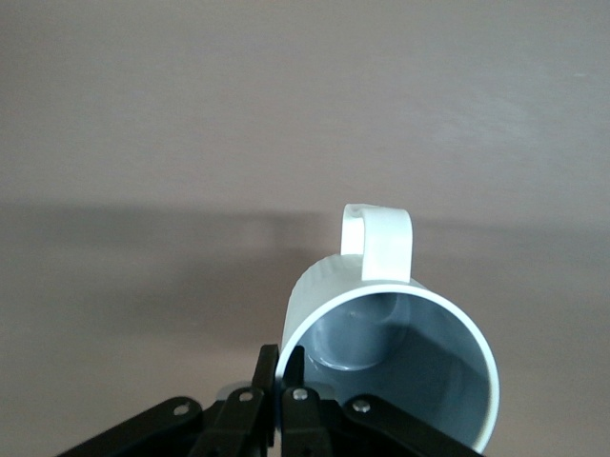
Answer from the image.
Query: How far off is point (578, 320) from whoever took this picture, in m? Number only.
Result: 0.294
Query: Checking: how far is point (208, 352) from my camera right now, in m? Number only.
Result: 0.303
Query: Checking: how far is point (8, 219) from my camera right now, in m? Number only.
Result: 0.288
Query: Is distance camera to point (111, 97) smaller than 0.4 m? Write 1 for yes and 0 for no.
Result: 1
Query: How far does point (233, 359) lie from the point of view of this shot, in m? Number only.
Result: 0.303
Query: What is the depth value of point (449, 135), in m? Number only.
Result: 0.273
